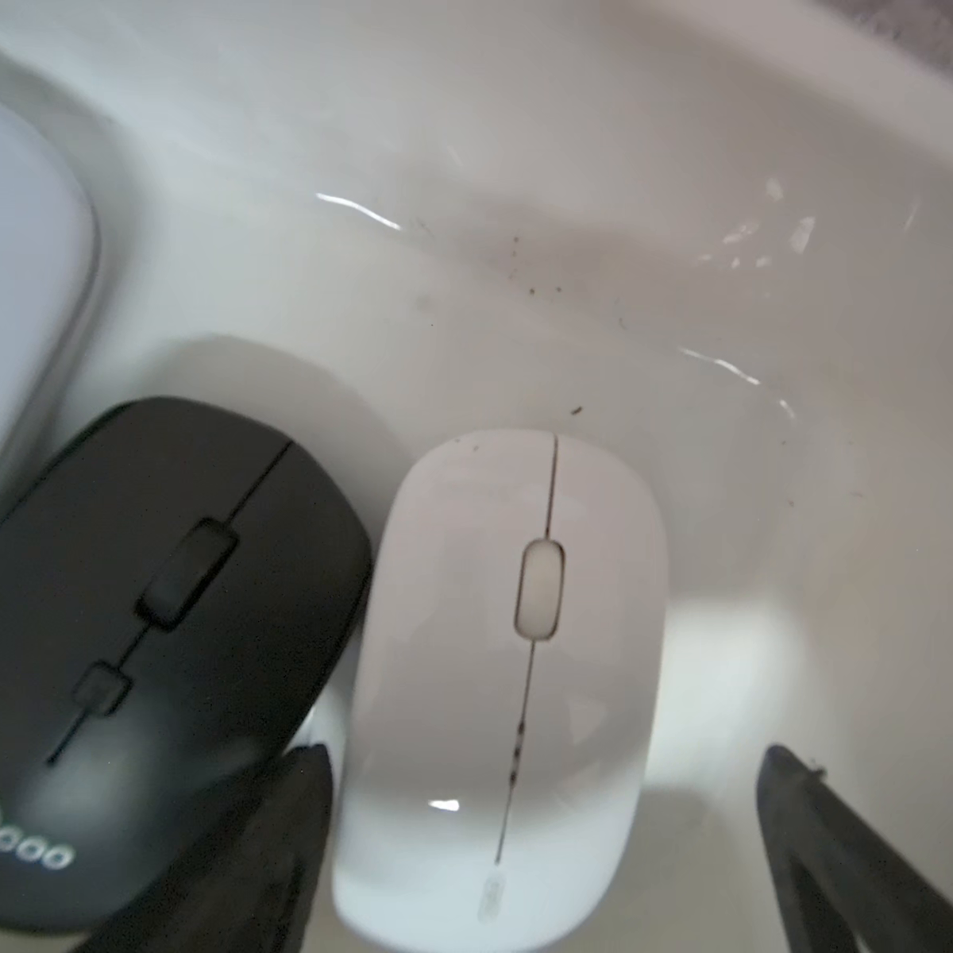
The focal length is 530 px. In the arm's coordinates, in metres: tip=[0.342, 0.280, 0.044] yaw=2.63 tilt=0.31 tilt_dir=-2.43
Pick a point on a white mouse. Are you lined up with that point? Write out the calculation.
White mouse: pixel (513, 626)
Spot straight below the gripper: (546, 773)
Gap right in the picture ≈ -0.006 m
Gap up in the picture ≈ 0.027 m
Picture right, in the arm's axes = (cos(yaw), sin(yaw)) = (cos(2.63), sin(2.63)) = (-0.872, 0.490)
Picture up, in the arm's axes = (-sin(yaw), cos(yaw)) = (-0.490, -0.872)
Move = gap right * picture right + gap up * picture up = -0.006 * (-0.872, 0.490) + 0.027 * (-0.490, -0.872) = (-0.008, -0.026) m
New position = tip + move = (0.342, 0.280) + (-0.008, -0.026) = (0.334, 0.254) m
Distance to move = sqrt((-0.008)^2 + (-0.026)^2) = 0.027 m
Lined up (within 0.02 m)? 0.027 >= 0.02, so no
